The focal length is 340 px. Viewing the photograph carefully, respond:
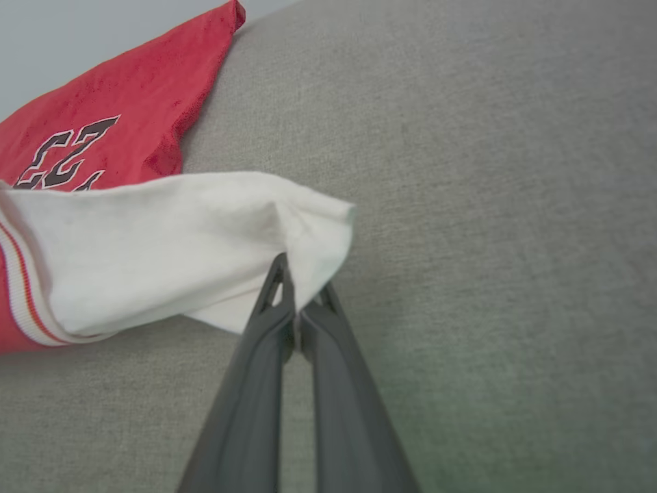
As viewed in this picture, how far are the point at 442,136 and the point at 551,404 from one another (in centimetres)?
11.6

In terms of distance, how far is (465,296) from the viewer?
12.7 cm

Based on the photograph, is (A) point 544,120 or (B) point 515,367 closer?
(B) point 515,367

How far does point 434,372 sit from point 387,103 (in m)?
0.138

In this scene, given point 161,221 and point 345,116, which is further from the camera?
point 345,116

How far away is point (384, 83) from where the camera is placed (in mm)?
196

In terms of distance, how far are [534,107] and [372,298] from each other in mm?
120

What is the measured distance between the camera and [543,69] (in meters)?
0.177

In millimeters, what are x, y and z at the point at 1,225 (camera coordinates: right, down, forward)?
(-119, -8, 107)

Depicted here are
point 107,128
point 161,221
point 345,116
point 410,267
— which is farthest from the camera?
point 107,128

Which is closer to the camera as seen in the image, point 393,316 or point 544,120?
point 393,316

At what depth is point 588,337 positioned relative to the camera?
0.367 feet

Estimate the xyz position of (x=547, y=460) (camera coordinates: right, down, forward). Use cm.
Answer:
(6.4, 6.3, 10.2)

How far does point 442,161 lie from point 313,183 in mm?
60

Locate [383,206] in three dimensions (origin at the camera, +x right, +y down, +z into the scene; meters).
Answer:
(0.024, -0.018, 0.151)

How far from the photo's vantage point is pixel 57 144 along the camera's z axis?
262 millimetres

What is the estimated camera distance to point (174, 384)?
0.133m

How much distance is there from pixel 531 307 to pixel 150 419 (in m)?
0.150

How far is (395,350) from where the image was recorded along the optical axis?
12.3 centimetres

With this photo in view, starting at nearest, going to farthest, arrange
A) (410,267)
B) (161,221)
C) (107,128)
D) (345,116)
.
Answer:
(161,221), (410,267), (345,116), (107,128)

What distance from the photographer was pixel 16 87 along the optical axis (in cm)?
57.2

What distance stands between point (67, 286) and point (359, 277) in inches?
4.41

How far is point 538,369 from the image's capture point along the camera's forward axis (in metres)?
0.112
